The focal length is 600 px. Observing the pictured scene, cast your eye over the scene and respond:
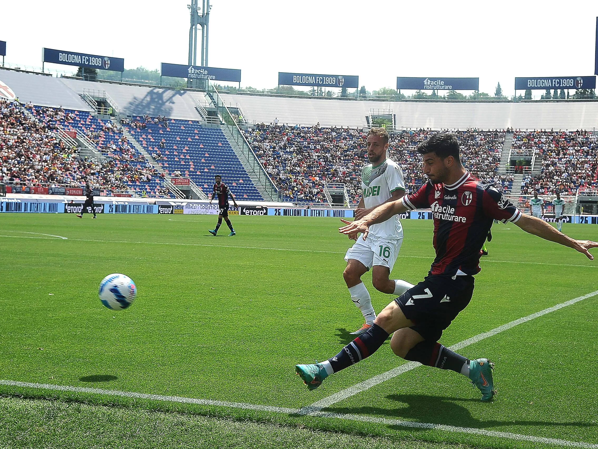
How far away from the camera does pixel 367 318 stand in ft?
24.2

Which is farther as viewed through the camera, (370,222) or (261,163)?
(261,163)

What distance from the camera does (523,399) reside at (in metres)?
4.82

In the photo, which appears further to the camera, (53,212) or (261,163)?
(261,163)

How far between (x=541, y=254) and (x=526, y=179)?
4690 cm

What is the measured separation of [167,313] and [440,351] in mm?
4142

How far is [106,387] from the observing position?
4.78 metres

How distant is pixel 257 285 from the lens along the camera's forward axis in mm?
10694

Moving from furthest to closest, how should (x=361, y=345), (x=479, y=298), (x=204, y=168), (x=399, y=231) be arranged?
1. (x=204, y=168)
2. (x=479, y=298)
3. (x=399, y=231)
4. (x=361, y=345)

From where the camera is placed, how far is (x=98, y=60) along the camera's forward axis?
7092 cm

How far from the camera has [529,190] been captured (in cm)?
6112

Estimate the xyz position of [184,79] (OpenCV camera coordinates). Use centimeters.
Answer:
(-1491, -1879, 7805)

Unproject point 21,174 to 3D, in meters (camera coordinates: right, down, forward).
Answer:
(-21.97, -3.93, 47.54)

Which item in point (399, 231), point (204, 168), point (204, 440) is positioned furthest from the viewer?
point (204, 168)

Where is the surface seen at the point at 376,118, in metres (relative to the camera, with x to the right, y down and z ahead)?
(9.93, -13.53, 77.34)

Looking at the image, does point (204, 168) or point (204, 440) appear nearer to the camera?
point (204, 440)

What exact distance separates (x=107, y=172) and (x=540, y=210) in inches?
1445

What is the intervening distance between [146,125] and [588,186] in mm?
45636

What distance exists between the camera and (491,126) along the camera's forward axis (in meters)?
73.8

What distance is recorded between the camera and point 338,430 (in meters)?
4.07

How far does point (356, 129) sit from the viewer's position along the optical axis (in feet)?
244

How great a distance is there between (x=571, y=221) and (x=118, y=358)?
50178 mm

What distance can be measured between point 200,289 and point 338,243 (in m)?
12.2
